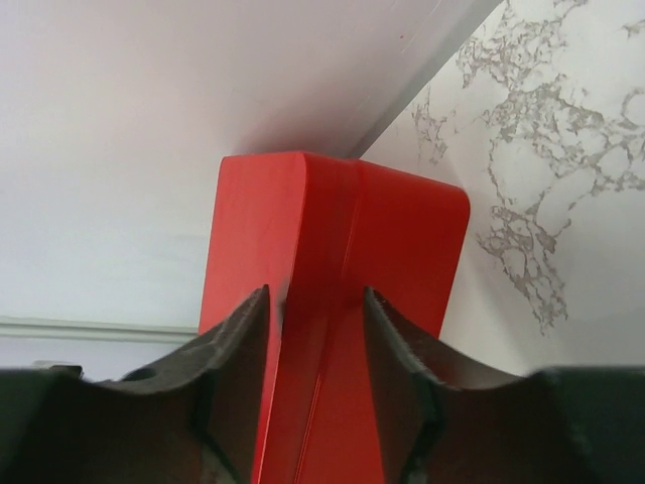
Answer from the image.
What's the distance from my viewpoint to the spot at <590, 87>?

13 cm

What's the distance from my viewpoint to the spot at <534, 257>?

14 cm

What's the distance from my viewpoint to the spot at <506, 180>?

16 cm

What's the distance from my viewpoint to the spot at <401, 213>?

15 cm

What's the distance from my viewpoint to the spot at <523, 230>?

14 cm

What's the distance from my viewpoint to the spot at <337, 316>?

15 cm

